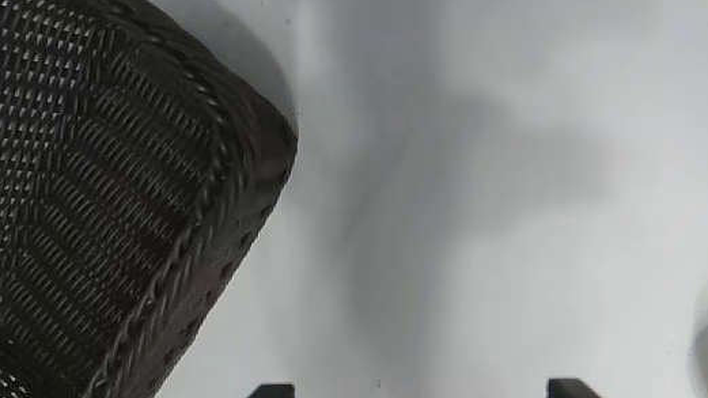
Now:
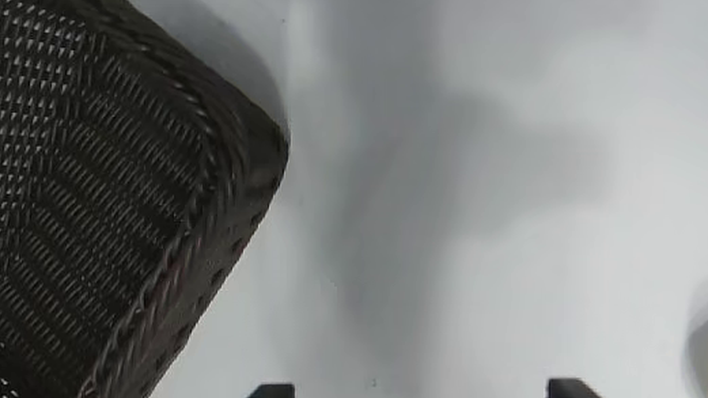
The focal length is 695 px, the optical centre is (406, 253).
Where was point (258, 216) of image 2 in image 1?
[267, 209]
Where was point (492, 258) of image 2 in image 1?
[497, 257]
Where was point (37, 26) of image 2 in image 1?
[46, 21]
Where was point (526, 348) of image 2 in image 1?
[531, 347]
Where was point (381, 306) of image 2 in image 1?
[385, 304]
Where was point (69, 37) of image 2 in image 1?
[78, 32]
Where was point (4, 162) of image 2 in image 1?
[13, 158]
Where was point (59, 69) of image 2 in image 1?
[67, 65]
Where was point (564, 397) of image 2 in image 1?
on the gripper
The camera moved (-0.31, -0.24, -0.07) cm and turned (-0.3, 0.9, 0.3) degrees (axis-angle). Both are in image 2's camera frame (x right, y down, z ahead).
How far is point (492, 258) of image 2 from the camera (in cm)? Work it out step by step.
Match in image 1: (497, 257)
Lens distortion: small
Corrected for the turn = (497, 257) rotated by (0.3, -0.9, -0.3) degrees = (486, 253)
Disparity in x = 486 - 492 = -6 px, too small to triangulate
Depth ≈ 32.1 cm
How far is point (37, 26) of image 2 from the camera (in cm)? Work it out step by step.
Match in image 1: (46, 21)
Lens distortion: small
Corrected for the turn = (46, 21) rotated by (0.3, -0.9, -0.3) degrees = (30, 17)
Disparity in y = 17 - 26 = -9 px, too small to triangulate
Depth ≈ 35.4 cm
